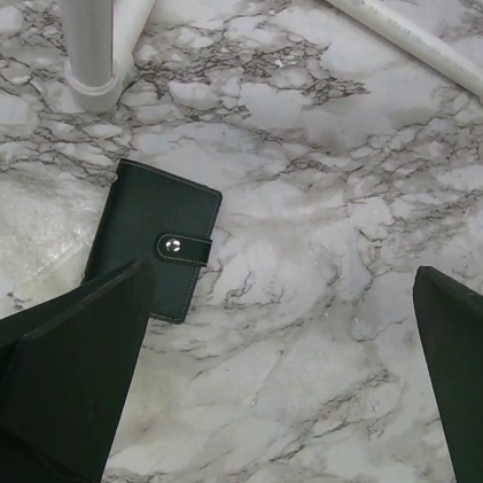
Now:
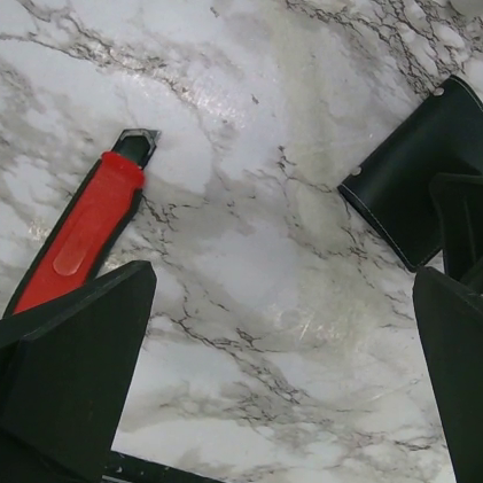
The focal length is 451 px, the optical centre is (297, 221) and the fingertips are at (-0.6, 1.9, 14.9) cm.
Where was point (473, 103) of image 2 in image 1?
[149, 172]
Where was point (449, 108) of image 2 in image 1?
[133, 184]
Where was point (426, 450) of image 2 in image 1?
[302, 450]
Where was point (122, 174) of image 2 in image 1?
out of view
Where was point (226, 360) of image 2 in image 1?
out of view
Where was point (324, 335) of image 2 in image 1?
[147, 416]
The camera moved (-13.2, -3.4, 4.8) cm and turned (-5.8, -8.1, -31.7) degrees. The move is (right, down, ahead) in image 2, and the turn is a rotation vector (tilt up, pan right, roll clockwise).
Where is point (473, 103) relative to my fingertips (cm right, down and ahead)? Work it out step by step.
In image 1: (149, 172)
Lens distortion: small
With the camera's turn undone = (149, 172) rotated by (5.8, 8.1, 31.7) degrees = (270, 76)
Disparity in x = 270 − 473 = -203 px
Pixels from centre = 270 − 297 = -27 px
Depth = (focal length × move right − pixels from centre × move ahead) / disparity = (451 × (-13.2) − (-27) × 4.8) / (-203) = (-5953.2 − (-129.6)) / (-203) = -5823.6 / (-203) = 28.7 cm
Right of the camera = (x − centre x) × depth / focal length = (473 − 297) × 28.7 / 451 = 11.2 cm
Down from the camera = (y − centre y) × depth / focal length = (103 − 221) × 28.7 / 451 = -7.5 cm
From the fingertips = (right, down, depth) − fingertips = (11.2, -7.5, 28.7) − (-0.6, 1.9, 14.9) = (11.8, -9.4, 13.8) cm
Is that point where the fingertips would close? no
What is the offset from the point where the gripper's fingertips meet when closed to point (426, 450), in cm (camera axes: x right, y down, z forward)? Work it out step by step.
In image 1: (302, 450)
Lens distortion: small
With the camera's turn undone = (302, 450) rotated by (5.8, 8.1, 31.7) degrees = (258, 383)
Disparity in x = 258 − 426 = -168 px
Pixels from centre = 258 − 297 = -39 px
Depth = (focal length × move right − pixels from centre × move ahead) / disparity = (451 × (-13.2) − (-39) × 4.8) / (-168) = (-5953.2 − (-187.2)) / (-168) = -5766 / (-168) = 34.3 cm
Right of the camera ≈ 9.9 cm
Down from the camera ≈ 17.6 cm
From the fingertips = (right, down, depth) − fingertips = (9.9, 17.6, 34.3) − (-0.6, 1.9, 14.9) = (10.5, 15.7, 19.4) cm
Is that point where the fingertips would close? no
